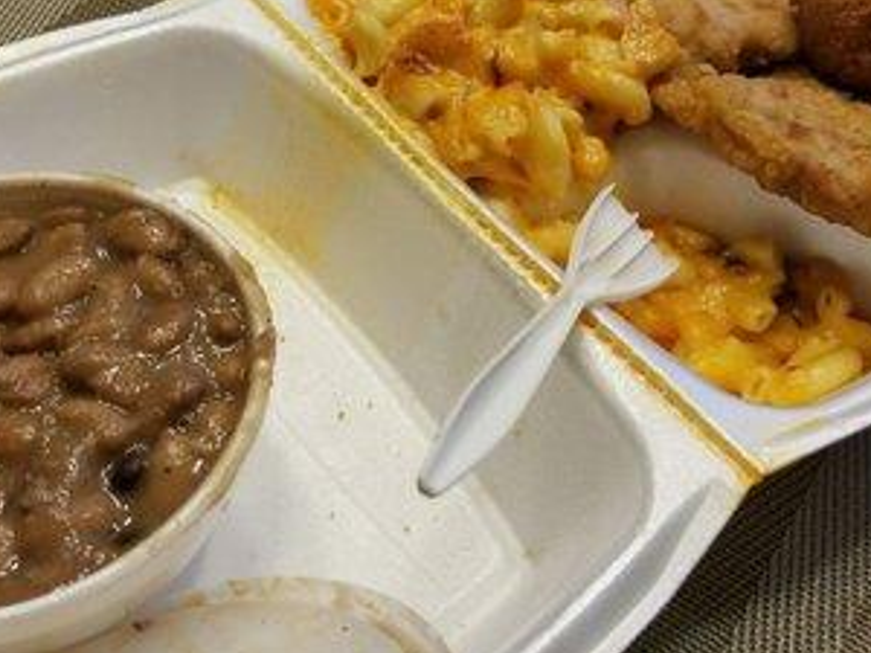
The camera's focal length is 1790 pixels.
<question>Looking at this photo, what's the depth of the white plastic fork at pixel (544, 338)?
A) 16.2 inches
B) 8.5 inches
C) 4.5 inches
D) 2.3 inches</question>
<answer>A)</answer>
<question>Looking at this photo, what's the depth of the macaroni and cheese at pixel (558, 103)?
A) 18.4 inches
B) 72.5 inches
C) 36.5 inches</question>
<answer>A)</answer>
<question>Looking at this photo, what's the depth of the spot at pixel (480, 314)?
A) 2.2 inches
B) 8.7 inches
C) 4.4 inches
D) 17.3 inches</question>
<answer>D)</answer>
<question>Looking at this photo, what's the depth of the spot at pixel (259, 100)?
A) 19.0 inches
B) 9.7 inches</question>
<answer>A)</answer>
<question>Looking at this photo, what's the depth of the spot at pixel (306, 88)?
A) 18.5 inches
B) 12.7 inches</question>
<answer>A)</answer>
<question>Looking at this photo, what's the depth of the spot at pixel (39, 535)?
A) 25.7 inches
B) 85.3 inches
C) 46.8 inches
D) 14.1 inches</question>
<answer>D)</answer>
